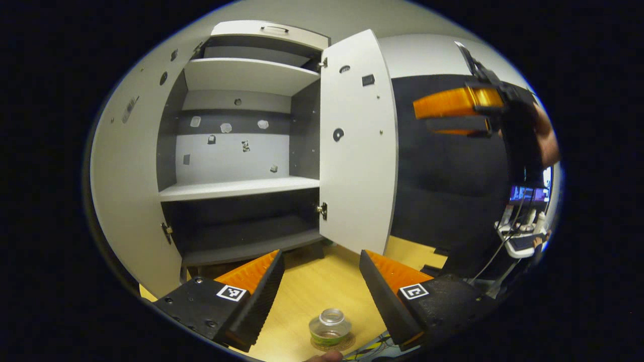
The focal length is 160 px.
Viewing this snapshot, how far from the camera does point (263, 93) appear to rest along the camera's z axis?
590 mm

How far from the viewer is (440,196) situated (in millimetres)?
993

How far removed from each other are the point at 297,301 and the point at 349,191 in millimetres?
384

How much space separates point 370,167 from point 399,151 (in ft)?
2.735

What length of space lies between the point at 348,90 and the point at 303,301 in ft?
2.211

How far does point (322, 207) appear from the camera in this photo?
0.494 meters

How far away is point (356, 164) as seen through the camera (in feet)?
1.229

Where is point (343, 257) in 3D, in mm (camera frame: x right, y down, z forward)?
(88, 329, 565)

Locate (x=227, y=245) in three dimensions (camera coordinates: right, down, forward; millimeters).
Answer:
(-288, 215, 401)

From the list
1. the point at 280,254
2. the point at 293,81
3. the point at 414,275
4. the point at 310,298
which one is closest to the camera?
the point at 414,275

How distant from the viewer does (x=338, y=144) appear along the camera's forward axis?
417mm

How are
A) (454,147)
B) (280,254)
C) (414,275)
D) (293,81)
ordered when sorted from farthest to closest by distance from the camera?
(454,147), (293,81), (280,254), (414,275)

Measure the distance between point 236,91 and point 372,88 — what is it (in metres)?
0.563

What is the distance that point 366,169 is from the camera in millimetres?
355

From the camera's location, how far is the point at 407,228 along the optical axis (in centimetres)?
100.7

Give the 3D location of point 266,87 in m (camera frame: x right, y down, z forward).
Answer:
(-0.228, -0.463, 0.538)

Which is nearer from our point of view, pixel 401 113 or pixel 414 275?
pixel 414 275

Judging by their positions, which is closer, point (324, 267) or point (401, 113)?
point (324, 267)

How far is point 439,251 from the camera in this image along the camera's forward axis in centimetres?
47.3

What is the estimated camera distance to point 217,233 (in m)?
0.461

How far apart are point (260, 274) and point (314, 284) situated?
423mm

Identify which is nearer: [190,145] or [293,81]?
[190,145]

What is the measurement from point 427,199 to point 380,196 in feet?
3.151
